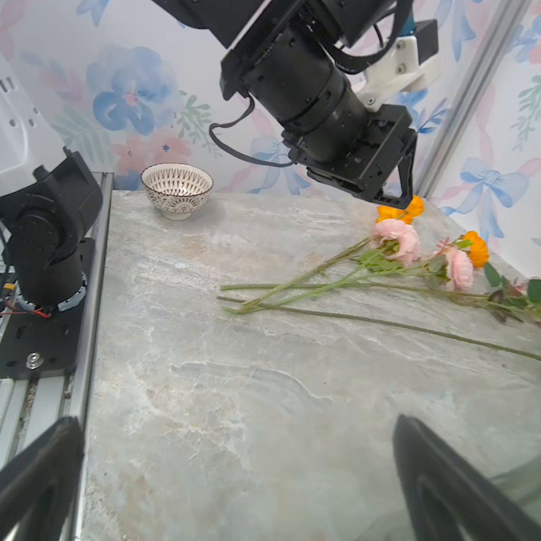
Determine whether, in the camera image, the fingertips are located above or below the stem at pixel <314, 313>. Below
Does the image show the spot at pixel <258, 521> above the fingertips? No
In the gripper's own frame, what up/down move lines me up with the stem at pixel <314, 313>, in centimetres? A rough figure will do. Down: 18cm
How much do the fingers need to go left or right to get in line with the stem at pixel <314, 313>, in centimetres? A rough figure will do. Right: 10cm
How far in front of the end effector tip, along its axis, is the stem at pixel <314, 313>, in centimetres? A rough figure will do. About 28cm
